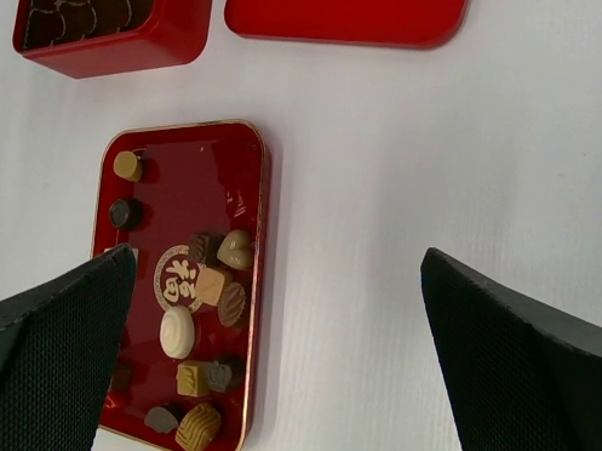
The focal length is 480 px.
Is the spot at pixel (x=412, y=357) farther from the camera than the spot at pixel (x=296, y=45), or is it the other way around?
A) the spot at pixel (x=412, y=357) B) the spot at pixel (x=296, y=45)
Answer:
B)
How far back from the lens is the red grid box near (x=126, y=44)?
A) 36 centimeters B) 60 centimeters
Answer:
A)
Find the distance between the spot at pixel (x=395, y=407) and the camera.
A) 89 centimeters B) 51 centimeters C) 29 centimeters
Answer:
C)
